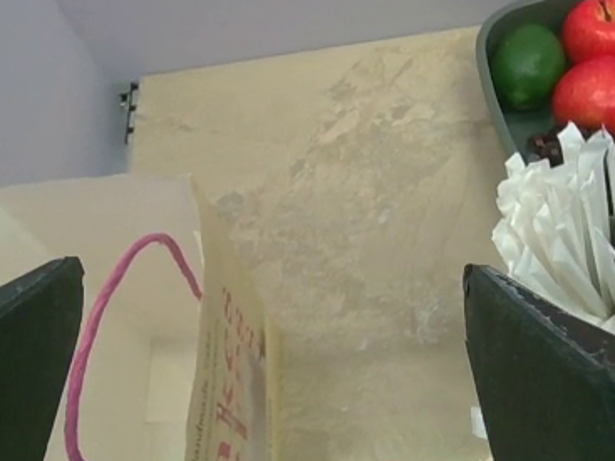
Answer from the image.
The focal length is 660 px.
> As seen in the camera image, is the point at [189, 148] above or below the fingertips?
Above.
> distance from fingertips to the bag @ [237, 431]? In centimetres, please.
Around 22.6 cm.
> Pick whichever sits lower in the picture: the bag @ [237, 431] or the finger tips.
The bag @ [237, 431].
